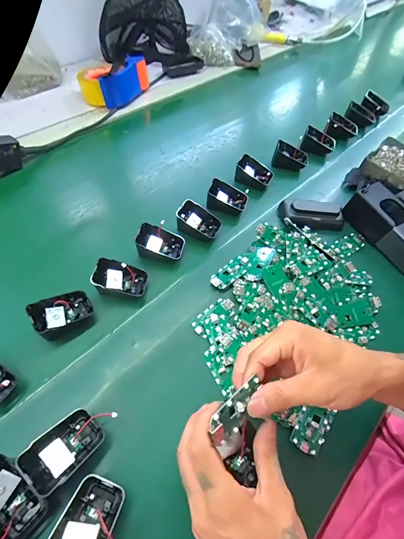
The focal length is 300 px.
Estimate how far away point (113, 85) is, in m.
0.641
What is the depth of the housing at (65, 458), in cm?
28.6
